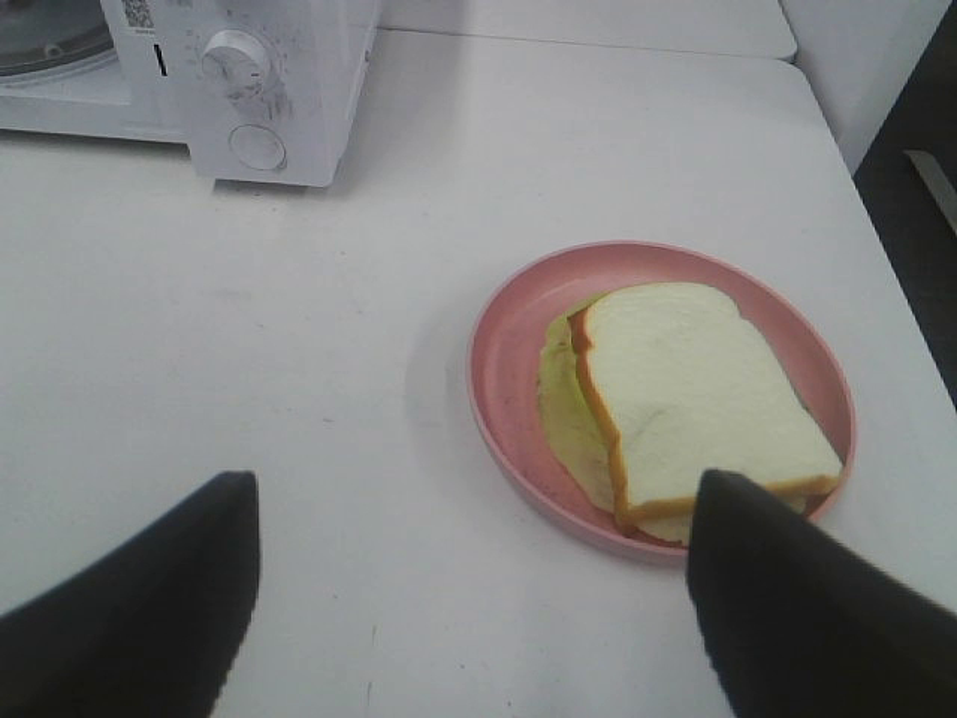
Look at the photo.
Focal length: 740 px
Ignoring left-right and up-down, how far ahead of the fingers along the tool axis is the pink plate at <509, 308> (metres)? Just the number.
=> 0.325
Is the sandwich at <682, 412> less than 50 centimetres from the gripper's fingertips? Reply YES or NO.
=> YES
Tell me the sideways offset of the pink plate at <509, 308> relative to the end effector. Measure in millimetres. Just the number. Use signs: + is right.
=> 26
